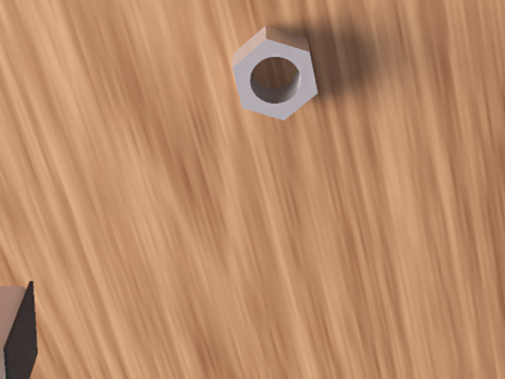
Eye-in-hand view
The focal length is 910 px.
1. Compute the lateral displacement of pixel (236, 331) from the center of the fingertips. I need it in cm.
For pixel (236, 331): 0.5 cm left.
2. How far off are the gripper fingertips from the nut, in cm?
Around 9.7 cm, I'd say.
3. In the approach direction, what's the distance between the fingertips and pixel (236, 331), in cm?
10.9 cm in the pointing direction.
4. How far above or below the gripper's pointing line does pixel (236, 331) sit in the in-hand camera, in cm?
Jog 7.4 cm down.
